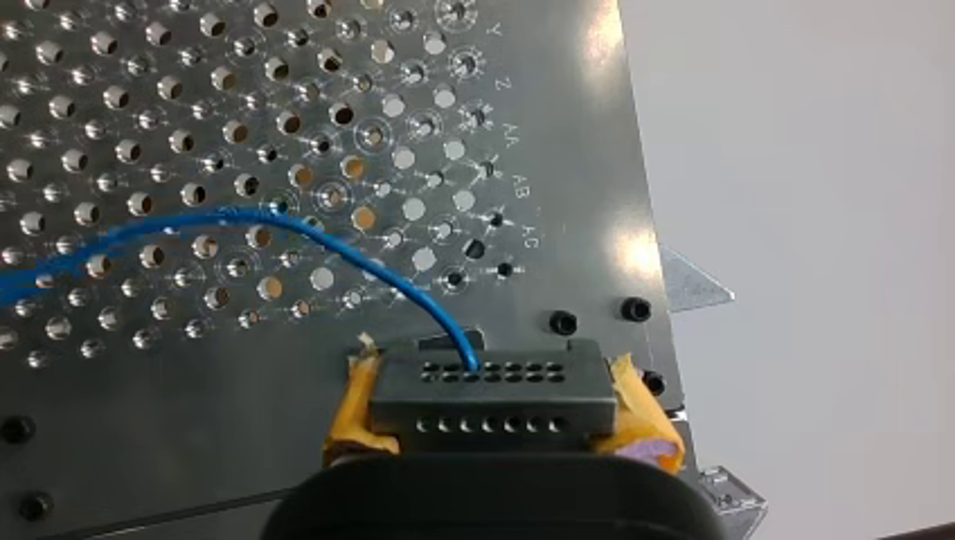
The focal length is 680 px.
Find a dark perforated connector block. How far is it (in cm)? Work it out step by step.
Location: (534, 403)
Endpoints: (372, 399), (613, 394)
Size in pixels = √((613 - 372)² + (399 - 394)²) = 241 px
Real size ≈ 3.9 cm
Depth = focal length · real size / size in pixels = 680 · 3.9 / 241 = 11.0 cm
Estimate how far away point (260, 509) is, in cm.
26.5
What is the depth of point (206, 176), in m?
0.256
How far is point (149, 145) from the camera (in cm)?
25.4
